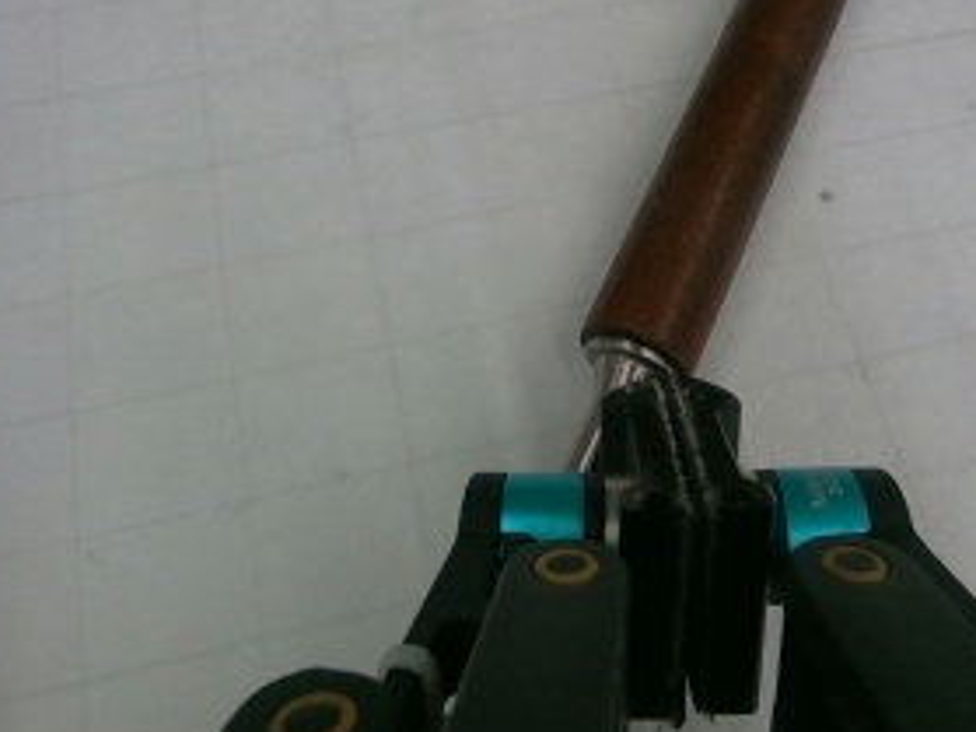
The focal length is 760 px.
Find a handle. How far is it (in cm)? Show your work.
Location: (718, 169)
Edge pixels: (670, 149), (766, 189)
Size in pixels = √((766 − 670)² + (189 − 149)²) = 104 px
Physical size ≈ 1.4 cm
Depth = focal length × physical size ÷ size in pixels = 760 × 1.4 ÷ 104 = 10.2 cm
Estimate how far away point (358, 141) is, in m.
0.130
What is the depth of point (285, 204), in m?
0.125
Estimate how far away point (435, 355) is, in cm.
11.7
